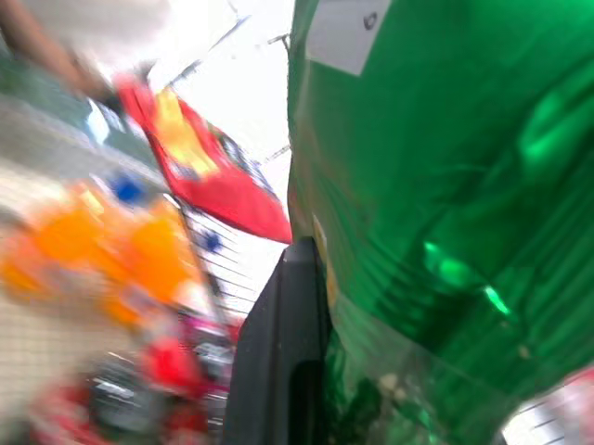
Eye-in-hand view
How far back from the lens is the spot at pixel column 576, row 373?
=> 0.054 m
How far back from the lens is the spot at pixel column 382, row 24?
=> 0.048 m
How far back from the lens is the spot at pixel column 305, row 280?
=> 0.072 m
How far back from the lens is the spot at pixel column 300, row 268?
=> 0.074 m
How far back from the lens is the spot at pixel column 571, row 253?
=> 0.045 m
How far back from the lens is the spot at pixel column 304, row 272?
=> 0.073 m
